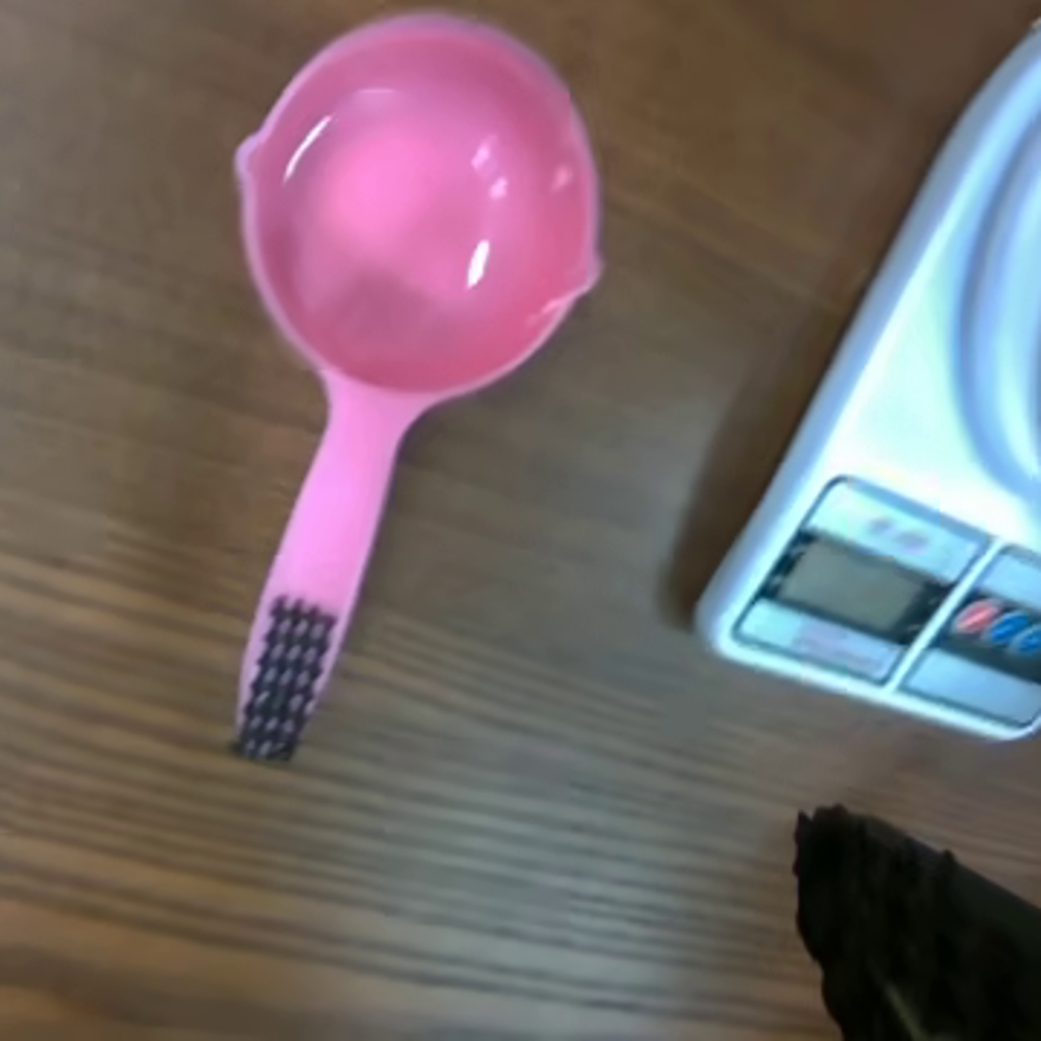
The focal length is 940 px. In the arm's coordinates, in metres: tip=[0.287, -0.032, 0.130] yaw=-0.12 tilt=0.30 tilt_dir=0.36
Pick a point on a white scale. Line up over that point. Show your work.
White scale: pixel (926, 588)
Going straight down, the gripper lands at: (225, 480)
Error right in the picture ~ 0.203 m
Error up in the picture ~ -0.042 m
Picture right, in the arm's axes = (cos(yaw), sin(yaw)) = (cos(-0.12), sin(-0.12)) = (0.993, -0.120)
Picture up, in the arm's axes = (-sin(yaw), cos(yaw)) = (0.120, 0.993)
Move = error right * picture right + error up * picture up = 0.203 * (0.993, -0.120) + (-0.042) * (0.120, 0.993) = (0.197, -0.066) m
New position = tip + move = (0.287, -0.032) + (0.197, -0.066) = (0.484, -0.098) m
Distance to move = sqrt(0.197**2 + (-0.066)**2) = 0.208 m
Lined up before moving (within 0.02 m)? 0.208 >= 0.02, so no
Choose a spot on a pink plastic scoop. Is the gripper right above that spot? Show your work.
Pink plastic scoop: pixel (414, 163)
Going straight down, the gripper lands at: (225, 480)
Error right in the picture ~ 0.045 m
Error up in the picture ~ 0.073 m
Picture right, in the arm's axes = (cos(yaw), sin(yaw)) = (cos(-0.12), sin(-0.12)) = (0.993, -0.120)
Picture up, in the arm's axes = (-sin(yaw), cos(yaw)) = (0.120, 0.993)
Move = error right * picture right + error up * picture up = 0.045 * (0.993, -0.120) + 0.073 * (0.120, 0.993) = (0.053, 0.067) m
New position = tip + move = (0.287, -0.032) + (0.053, 0.067) = (0.340, 0.035) m
Distance to move = sqrt(0.053**2 + 0.067**2) = 0.085 m
Lined up (within 0.02 m)? 0.085 >= 0.02, so no
